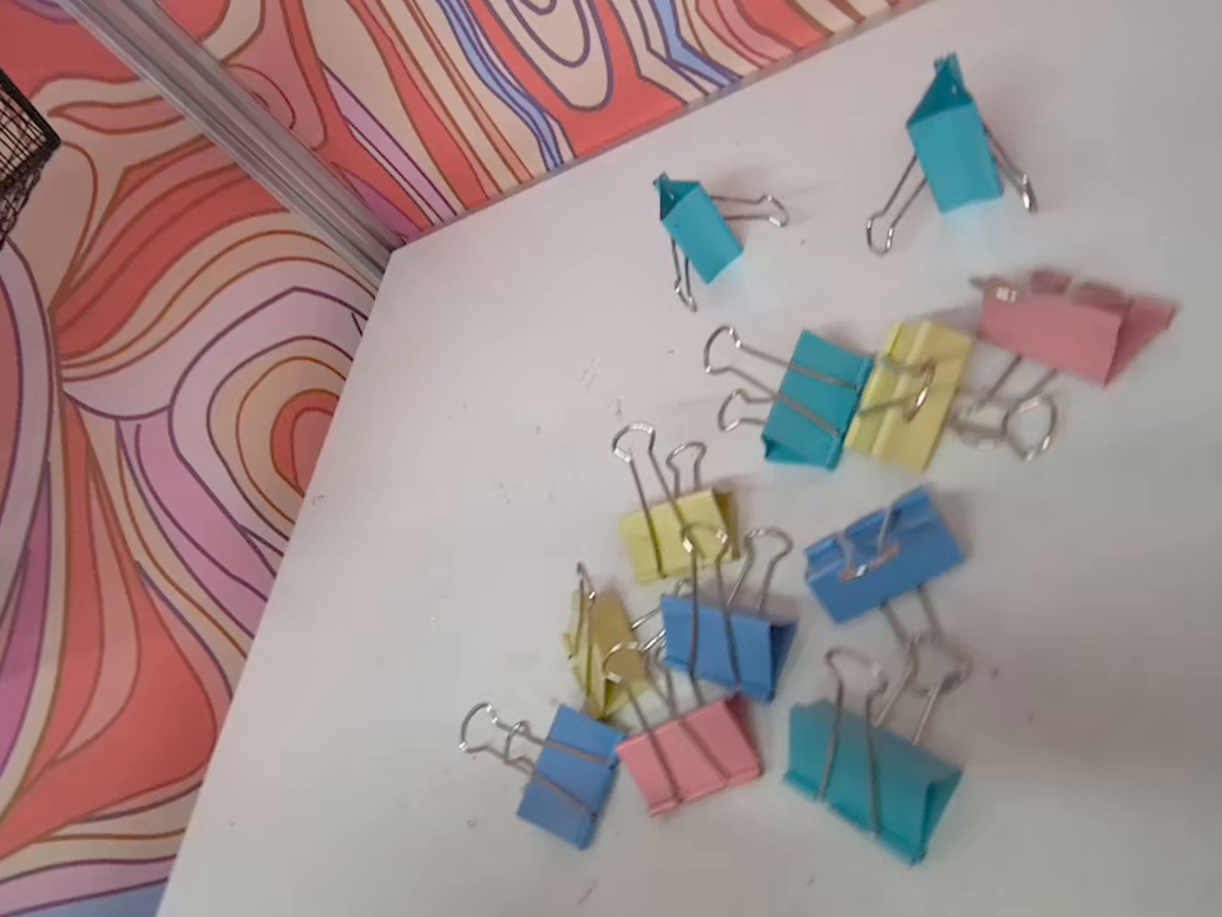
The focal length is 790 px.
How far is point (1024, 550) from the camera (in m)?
0.287
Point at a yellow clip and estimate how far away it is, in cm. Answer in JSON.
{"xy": [924, 362], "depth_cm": 30.9}
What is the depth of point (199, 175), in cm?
66.3
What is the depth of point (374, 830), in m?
0.450
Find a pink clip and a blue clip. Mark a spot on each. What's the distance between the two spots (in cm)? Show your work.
Pink clip: pixel (1081, 328), depth ~ 28.6 cm
Blue clip: pixel (892, 550), depth ~ 30.0 cm
Difference across the image ~ 9.7 cm
Depth difference = 30.0 - 28.6 = 1.4 cm
Total distance = sqrt(difference across the image**2 + depth difference**2) = sqrt(9.7**2 + 1.4**2) = 9.8 cm
